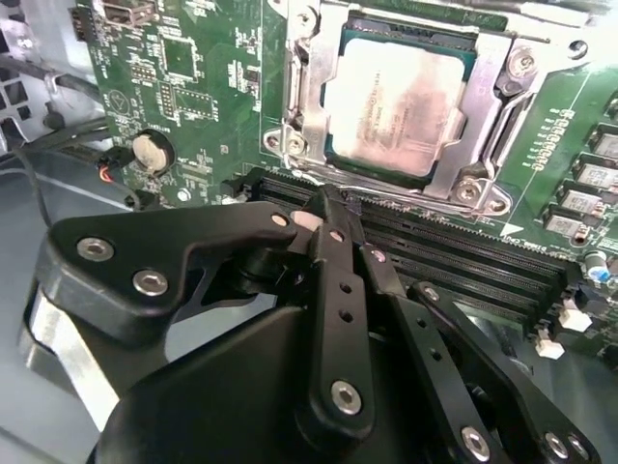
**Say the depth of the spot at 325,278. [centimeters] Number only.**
9.1

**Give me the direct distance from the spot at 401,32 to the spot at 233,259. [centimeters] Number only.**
8.6

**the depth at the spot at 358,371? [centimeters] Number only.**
6.9

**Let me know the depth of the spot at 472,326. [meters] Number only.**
0.110

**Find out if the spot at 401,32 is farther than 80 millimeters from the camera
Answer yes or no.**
yes

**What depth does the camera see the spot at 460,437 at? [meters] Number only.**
0.065

